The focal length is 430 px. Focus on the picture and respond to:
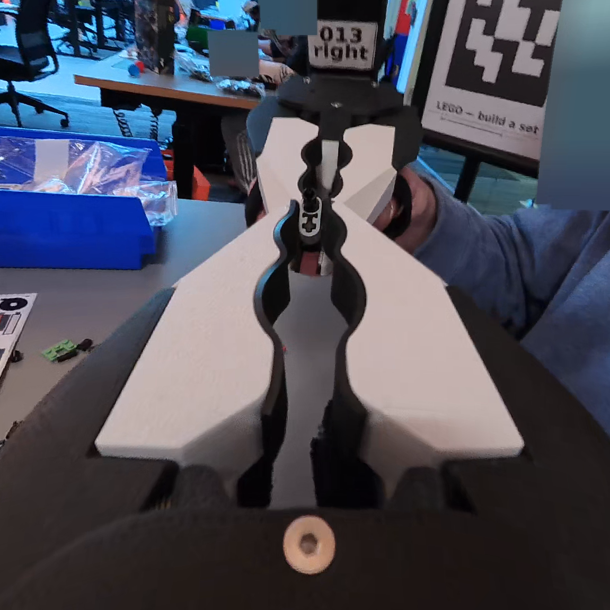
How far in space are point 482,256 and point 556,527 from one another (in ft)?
1.201

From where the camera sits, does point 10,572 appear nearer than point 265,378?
Yes

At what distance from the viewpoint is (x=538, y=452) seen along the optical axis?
0.214 feet

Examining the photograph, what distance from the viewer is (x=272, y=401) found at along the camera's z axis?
0.241ft

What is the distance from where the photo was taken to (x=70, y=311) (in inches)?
17.73

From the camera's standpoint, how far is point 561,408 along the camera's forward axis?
0.071m

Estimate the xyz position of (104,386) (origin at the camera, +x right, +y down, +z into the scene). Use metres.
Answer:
(-0.034, 0.013, 0.076)

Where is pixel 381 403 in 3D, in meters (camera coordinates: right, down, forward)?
(0.013, 0.015, 0.072)

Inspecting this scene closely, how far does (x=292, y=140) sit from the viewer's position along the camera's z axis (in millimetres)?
194

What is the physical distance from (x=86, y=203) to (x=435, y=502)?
47.9 cm

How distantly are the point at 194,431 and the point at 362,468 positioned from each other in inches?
10.73

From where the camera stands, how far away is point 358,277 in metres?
0.097

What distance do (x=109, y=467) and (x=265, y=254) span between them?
5.6 cm

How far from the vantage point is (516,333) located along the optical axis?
0.420m

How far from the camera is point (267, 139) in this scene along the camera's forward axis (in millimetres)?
196
